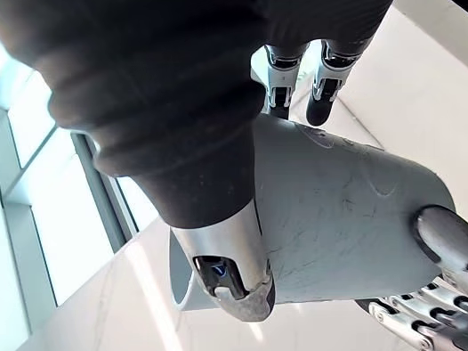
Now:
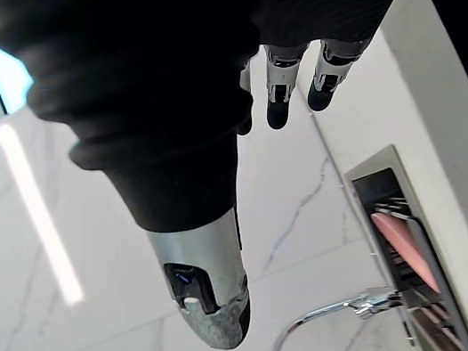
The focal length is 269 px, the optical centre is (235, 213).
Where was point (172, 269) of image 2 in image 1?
on the gripper
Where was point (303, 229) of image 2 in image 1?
hidden
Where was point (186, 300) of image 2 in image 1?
on the gripper
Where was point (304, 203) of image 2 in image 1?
hidden
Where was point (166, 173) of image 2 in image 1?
on the gripper
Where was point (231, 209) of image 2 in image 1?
on the gripper
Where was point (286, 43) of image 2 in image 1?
on the gripper
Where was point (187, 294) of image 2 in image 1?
on the gripper
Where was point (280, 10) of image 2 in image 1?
on the gripper
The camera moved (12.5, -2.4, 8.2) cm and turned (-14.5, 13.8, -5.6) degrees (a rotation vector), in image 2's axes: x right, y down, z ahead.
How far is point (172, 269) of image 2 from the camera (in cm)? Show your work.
In image 1: it moves with the camera, so can't triangulate
Depth ≈ 7.7 cm
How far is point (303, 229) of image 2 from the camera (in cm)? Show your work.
In image 1: hidden, so can't triangulate
Depth ≈ 73.1 cm
